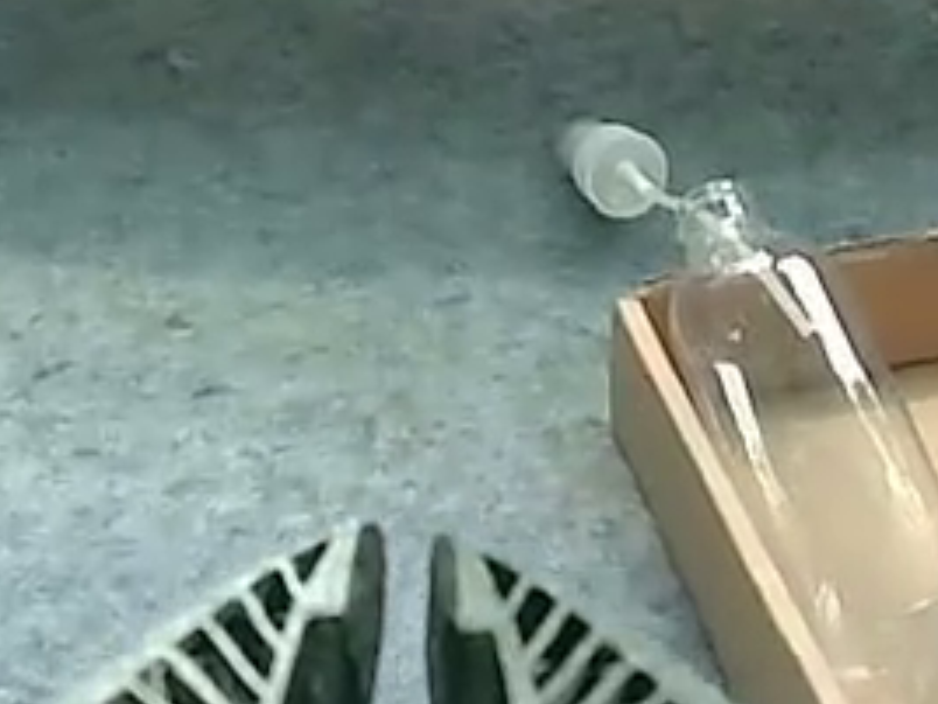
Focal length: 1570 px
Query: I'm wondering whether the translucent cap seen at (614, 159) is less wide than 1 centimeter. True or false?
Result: false
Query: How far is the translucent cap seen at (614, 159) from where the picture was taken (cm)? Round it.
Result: Around 42 centimeters.
